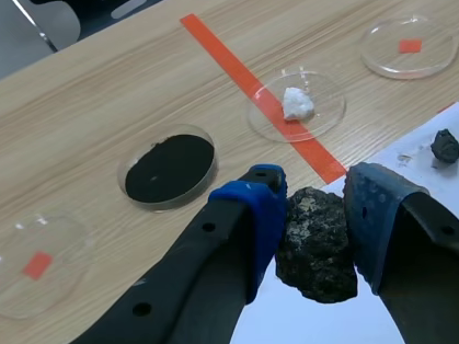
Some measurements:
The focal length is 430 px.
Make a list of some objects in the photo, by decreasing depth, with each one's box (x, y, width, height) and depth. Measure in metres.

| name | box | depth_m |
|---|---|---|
| clear petri dish | [359, 15, 99, 64] | 0.420 |
| clear petri dish | [246, 69, 100, 73] | 0.406 |
| white rock | [283, 87, 31, 34] | 0.385 |
| petri dish with black powder | [118, 125, 99, 85] | 0.381 |

